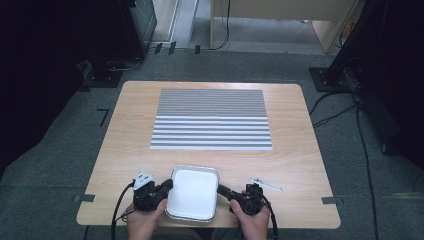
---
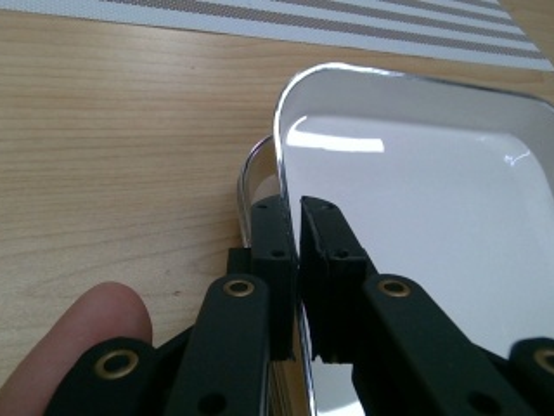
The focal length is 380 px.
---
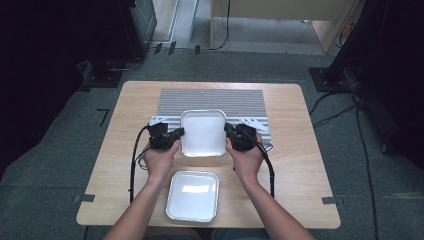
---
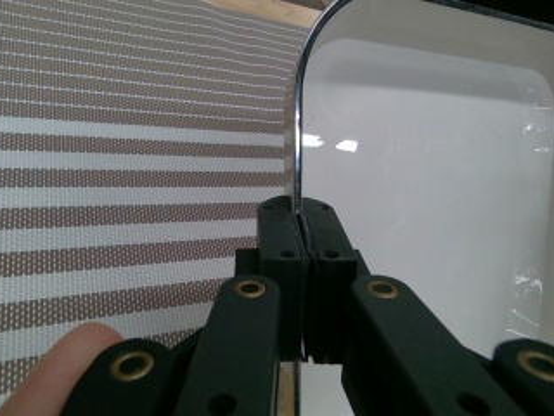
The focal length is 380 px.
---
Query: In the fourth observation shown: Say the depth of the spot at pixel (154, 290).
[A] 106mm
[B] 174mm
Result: [B]
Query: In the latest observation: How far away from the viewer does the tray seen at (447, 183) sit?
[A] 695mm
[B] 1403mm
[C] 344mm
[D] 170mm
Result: [D]
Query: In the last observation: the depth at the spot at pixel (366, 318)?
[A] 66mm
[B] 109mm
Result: [A]
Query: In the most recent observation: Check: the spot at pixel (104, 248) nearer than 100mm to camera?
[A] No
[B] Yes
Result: [A]
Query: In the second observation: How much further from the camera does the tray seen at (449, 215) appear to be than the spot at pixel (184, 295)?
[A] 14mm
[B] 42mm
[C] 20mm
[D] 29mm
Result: [B]
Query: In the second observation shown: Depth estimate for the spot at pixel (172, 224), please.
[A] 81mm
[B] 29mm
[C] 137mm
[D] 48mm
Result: [C]
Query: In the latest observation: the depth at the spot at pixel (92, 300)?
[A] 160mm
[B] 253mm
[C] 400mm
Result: [A]
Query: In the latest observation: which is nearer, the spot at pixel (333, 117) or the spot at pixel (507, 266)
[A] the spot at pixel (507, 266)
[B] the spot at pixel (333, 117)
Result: [B]
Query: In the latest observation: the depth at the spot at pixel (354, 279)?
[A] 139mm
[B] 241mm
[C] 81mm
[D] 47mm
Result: [C]
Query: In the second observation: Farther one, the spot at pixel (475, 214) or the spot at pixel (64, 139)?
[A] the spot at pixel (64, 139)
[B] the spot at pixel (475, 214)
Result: [B]
